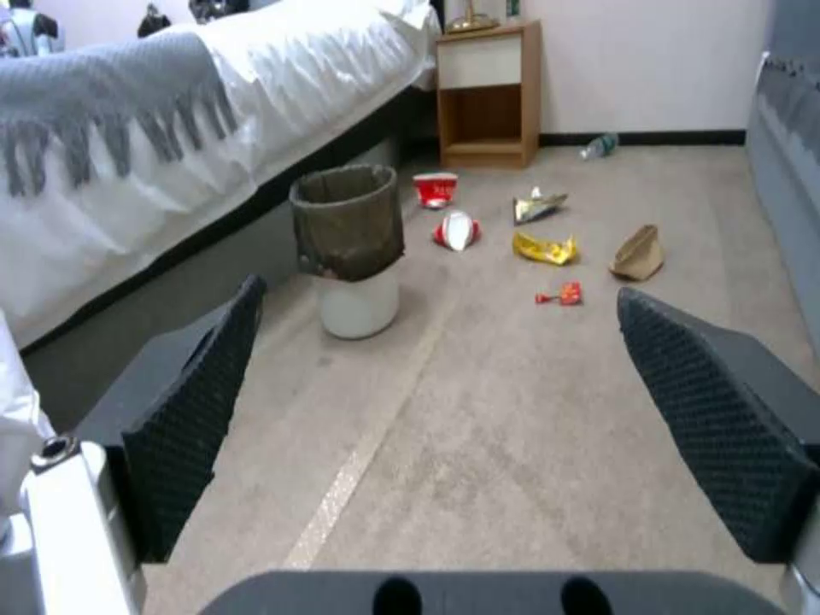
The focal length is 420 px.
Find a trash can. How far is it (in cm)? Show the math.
Location: (348, 229)
Edge pixels: (298, 259), (403, 245)
Apparent size = √((403 − 298)² + (259 − 245)²) = 106 px
Physical size ≈ 23.6 cm
Distance = focal length × physical size ÷ apparent size = 420 × 23.6 ÷ 106 = 93.5 cm
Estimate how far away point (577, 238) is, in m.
1.236
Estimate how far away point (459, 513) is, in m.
0.604
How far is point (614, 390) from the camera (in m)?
0.748
